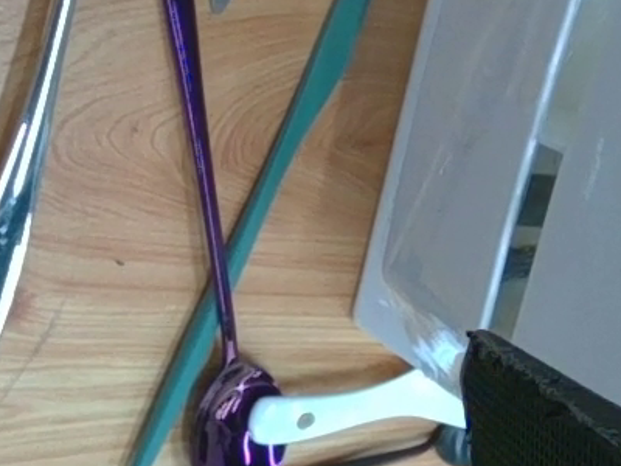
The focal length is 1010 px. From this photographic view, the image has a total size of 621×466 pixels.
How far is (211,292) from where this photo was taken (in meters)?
0.313

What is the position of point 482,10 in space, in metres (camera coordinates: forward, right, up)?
(0.258, 0.041, 0.056)

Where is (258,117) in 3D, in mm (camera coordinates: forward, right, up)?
(301, -17, 34)

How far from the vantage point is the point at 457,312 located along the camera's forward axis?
0.268 m

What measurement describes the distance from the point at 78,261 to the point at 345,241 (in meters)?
0.101

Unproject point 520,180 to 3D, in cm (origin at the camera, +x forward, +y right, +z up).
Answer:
(24.8, 4.9, 1.2)

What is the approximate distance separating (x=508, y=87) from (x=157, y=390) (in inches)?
5.71

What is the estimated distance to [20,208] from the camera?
257 millimetres

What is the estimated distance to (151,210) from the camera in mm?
289

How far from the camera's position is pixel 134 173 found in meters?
0.280

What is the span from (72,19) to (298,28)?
0.246 feet

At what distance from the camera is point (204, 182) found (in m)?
0.292

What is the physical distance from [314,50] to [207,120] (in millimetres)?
41

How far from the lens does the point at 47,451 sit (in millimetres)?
299

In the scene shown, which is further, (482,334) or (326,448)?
(326,448)

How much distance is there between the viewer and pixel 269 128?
0.305 metres

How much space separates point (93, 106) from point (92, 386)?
0.290 ft

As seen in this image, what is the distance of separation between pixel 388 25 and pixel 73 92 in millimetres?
109

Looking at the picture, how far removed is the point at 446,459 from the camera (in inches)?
16.84
